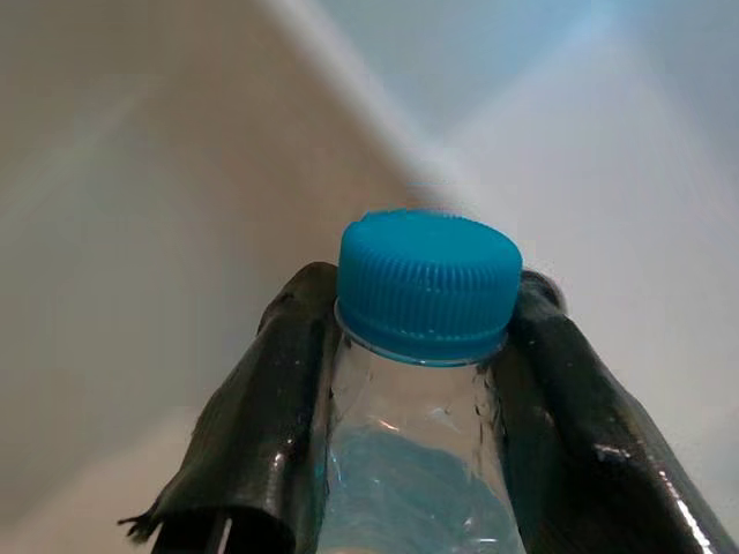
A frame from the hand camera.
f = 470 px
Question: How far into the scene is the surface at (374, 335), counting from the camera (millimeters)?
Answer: 70 mm

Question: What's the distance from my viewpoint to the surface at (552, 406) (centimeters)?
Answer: 6.1 cm

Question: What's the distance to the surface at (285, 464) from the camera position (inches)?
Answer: 2.2 in

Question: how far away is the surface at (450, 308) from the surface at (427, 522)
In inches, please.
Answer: 1.9 in

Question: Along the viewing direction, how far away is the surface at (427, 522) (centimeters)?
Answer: 8.7 cm

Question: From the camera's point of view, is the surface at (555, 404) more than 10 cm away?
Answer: no

